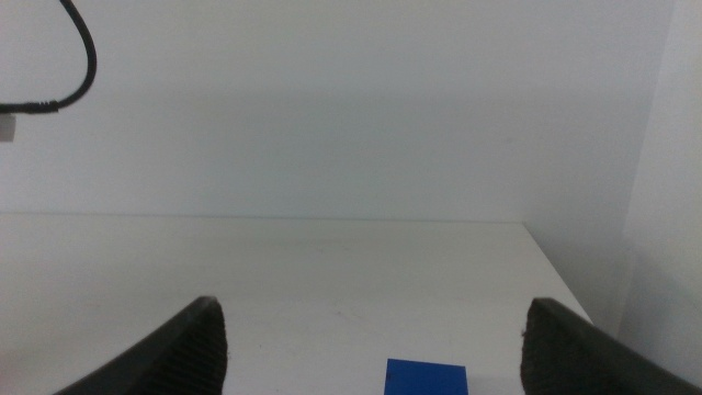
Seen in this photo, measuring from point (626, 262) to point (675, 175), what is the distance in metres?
0.144

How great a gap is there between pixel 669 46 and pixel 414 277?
1.298ft

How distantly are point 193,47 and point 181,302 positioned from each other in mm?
308

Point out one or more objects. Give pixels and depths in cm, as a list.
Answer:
- blue cube [427, 376]: 32.7 cm

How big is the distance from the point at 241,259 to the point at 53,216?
0.309m

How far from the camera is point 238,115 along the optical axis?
627 mm

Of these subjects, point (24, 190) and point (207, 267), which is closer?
point (207, 267)

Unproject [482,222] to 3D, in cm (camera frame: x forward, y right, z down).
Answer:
(66.1, 18.4, 3.0)

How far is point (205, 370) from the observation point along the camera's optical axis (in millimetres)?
104

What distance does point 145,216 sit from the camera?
0.678 meters

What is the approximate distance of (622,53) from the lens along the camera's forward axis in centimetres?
58.1

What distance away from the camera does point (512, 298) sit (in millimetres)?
483

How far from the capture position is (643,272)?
619 millimetres

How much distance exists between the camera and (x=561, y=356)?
0.100 meters

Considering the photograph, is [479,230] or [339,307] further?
[479,230]

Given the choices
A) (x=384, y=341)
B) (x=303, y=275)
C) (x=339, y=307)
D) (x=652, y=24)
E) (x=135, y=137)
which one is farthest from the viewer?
(x=135, y=137)

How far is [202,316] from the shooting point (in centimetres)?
10.3

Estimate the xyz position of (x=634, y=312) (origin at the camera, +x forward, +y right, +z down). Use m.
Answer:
(0.638, 0.373, 0.144)
